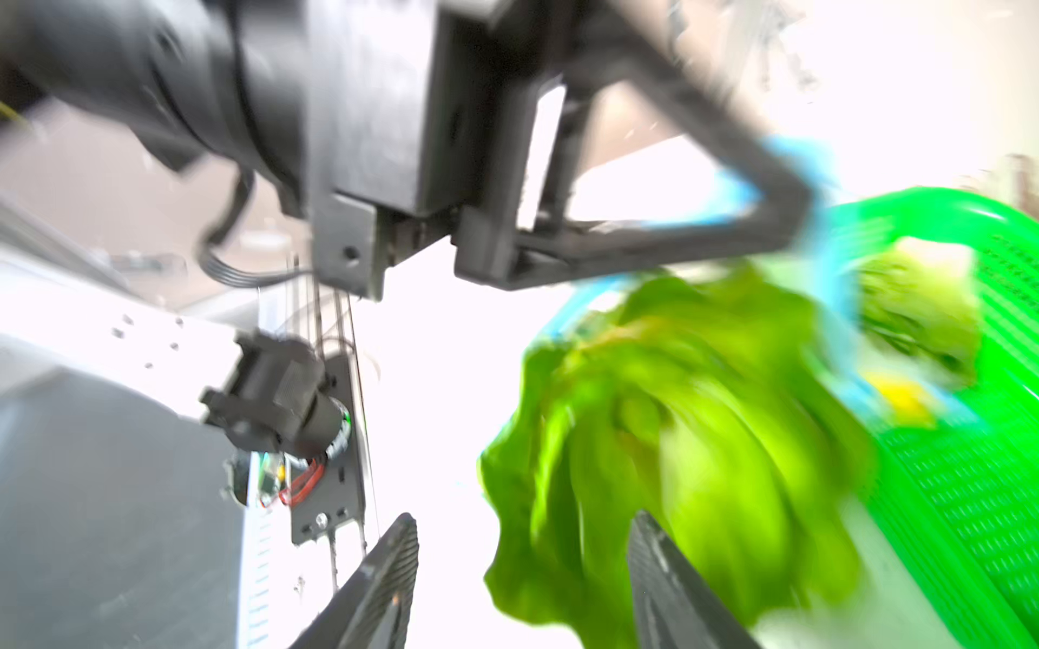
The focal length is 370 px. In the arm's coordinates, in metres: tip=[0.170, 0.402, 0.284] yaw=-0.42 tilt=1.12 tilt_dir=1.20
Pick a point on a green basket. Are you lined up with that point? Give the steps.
Green basket: at (954, 501)
Spot straight below the gripper: (557, 591)
Offset right in the picture ≈ 0.338 m
Offset up in the picture ≈ 0.058 m
Picture right, in the arm's axes = (cos(yaw), sin(yaw)) = (cos(-0.42), sin(-0.42)) = (0.913, -0.408)
Picture up, in the arm's axes = (-sin(yaw), cos(yaw)) = (0.408, 0.913)
Move = offset right × picture right + offset up × picture up = 0.338 × (0.913, -0.408) + 0.058 × (0.408, 0.913) = (0.332, -0.085) m
Goal = tip + move = (0.170, 0.402) + (0.332, -0.085) = (0.502, 0.317) m
Distance to move = √(0.332² + (-0.085)²) = 0.343 m
Lined up (within 0.02 m)? 0.343 ≥ 0.02, so no
